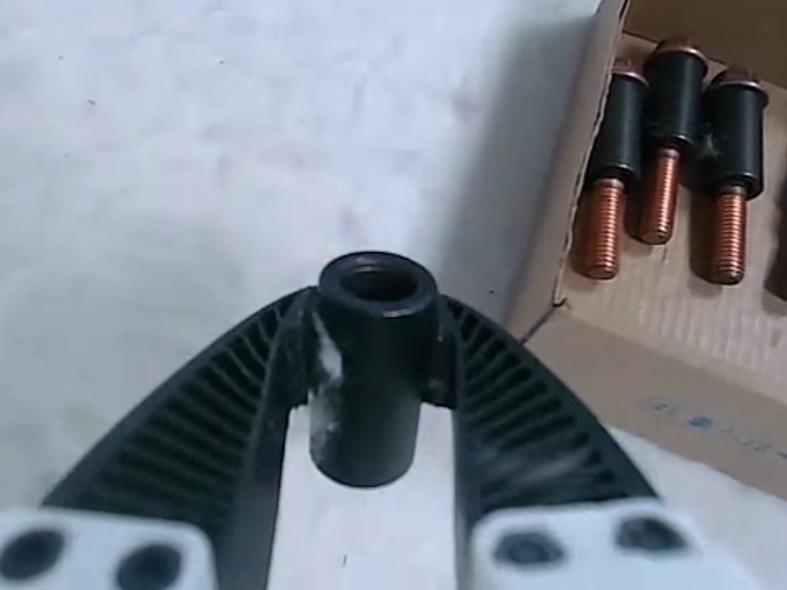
depth of the black sleeve at (375,373)
Measure in m.
0.117 m

Give your best guess for how wide the black sleeve at (375,373) is. Measure in m.
0.020 m

How long is the black sleeve at (375,373) at its longest point, in m?
0.041 m

